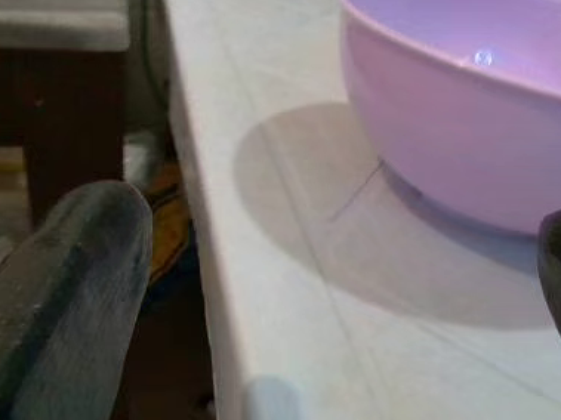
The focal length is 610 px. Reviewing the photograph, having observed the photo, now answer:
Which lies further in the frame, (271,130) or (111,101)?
(111,101)

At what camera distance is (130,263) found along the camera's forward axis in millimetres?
91

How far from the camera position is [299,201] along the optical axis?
0.21 meters

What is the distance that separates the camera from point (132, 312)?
0.10m

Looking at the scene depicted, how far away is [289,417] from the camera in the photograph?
0.446 ft

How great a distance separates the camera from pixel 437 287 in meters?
0.18

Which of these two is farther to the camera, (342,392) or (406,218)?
(406,218)

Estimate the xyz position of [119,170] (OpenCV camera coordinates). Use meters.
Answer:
(-0.104, -0.026, 0.397)

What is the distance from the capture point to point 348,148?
24.5 cm

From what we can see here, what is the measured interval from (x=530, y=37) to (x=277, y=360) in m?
0.18

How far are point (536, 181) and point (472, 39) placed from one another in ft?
0.37

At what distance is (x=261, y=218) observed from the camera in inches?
7.82

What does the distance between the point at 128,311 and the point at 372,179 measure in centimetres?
14.9

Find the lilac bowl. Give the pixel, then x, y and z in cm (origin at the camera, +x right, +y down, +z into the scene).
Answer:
(557, 95), at (6.5, -2.7, 13.8)

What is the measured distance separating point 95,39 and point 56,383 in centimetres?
29.4

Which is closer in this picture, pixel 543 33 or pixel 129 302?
pixel 129 302

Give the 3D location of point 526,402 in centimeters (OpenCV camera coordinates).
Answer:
(6.0, 4.7, 14.6)

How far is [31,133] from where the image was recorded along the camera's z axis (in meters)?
0.36
